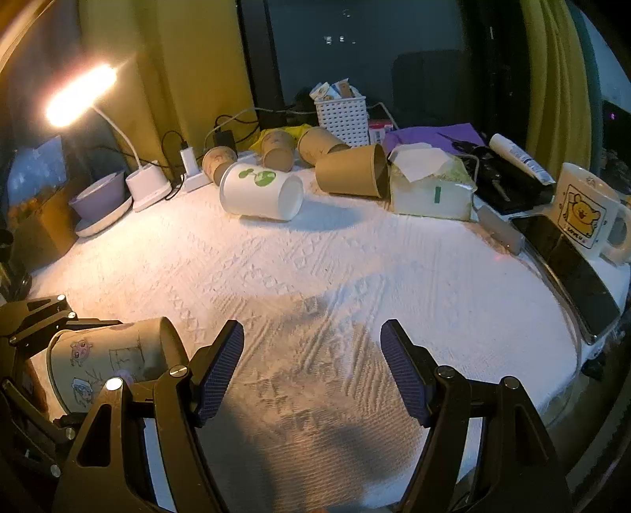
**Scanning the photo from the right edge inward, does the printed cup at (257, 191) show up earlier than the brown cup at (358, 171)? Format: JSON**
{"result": "no"}

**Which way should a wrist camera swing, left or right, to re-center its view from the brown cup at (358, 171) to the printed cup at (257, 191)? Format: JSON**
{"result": "left"}

